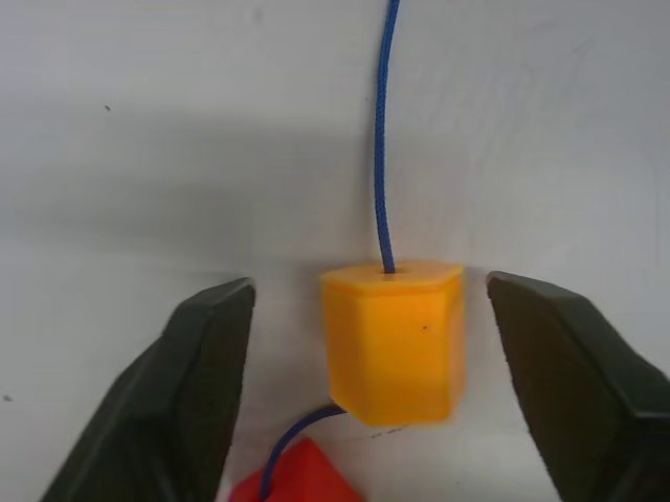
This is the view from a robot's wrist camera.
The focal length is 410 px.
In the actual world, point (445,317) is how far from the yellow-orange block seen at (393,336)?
12 mm

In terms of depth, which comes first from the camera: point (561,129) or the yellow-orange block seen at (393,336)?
The yellow-orange block seen at (393,336)

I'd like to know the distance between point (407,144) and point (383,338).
50 mm

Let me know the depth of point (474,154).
105 mm

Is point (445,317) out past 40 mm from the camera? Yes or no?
Yes

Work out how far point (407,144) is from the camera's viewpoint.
104 mm

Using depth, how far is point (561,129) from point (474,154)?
24 mm

